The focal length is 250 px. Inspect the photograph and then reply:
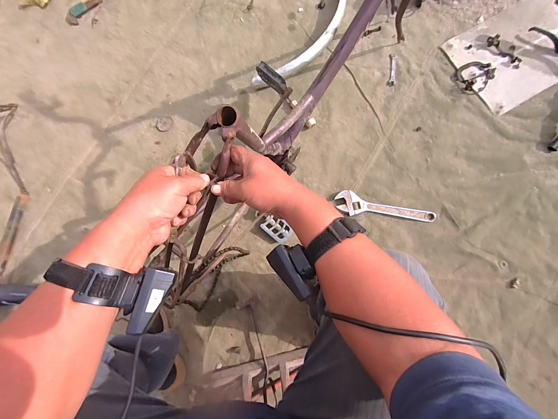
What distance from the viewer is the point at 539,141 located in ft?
2.407

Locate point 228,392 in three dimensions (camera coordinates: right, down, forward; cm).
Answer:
(-14.3, 51.7, 70.7)

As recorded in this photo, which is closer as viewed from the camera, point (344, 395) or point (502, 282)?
point (344, 395)

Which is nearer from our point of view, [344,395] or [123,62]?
[344,395]

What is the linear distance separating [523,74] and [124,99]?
1.317 meters

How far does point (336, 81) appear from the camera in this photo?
82.8 cm

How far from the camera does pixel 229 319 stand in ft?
2.492

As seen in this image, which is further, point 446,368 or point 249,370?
point 249,370

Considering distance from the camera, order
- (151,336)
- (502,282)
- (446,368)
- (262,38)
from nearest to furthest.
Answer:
(446,368), (151,336), (502,282), (262,38)

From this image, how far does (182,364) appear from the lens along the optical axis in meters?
0.718

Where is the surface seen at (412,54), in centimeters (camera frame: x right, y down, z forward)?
(43.8, -50.9, 82.0)

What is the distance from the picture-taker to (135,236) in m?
0.275

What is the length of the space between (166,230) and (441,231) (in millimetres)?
752

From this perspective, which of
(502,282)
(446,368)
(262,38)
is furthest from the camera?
(262,38)

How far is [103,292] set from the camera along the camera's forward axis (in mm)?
240

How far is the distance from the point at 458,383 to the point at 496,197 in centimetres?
77.2

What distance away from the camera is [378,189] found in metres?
0.765

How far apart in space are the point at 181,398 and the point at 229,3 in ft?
4.313

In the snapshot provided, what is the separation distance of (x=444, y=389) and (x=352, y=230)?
0.148 meters

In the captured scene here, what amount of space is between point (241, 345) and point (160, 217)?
0.600 meters

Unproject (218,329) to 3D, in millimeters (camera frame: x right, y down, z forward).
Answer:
(-186, 366, 761)

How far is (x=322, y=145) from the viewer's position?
2.659ft

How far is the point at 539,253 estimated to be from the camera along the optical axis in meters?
0.683
